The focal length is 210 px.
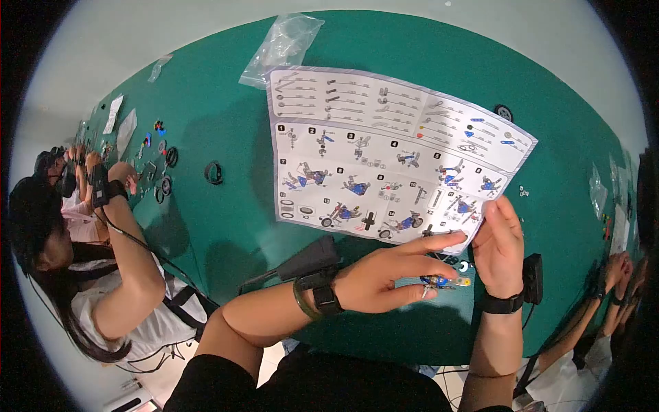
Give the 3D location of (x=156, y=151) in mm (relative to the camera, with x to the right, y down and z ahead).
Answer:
(-422, -121, 369)

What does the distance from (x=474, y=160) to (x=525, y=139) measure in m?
0.06

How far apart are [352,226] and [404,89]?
14.9cm

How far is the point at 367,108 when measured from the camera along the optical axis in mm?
145

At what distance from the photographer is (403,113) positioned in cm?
14.1

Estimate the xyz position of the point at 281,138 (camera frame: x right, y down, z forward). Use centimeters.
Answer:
(-4.3, -5.4, 17.4)

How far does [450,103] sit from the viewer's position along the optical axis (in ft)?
0.41

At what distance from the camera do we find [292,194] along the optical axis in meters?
0.21

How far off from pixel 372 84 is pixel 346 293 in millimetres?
195

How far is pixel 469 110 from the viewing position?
12.4 cm

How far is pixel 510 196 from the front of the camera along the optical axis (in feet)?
0.76

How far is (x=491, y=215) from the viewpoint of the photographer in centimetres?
17.5

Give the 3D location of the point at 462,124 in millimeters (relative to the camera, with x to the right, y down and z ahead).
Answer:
(102, -60, 134)

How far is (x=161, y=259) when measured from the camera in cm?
34.0

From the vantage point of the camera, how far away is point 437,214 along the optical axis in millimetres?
203

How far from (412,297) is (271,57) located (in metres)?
0.40
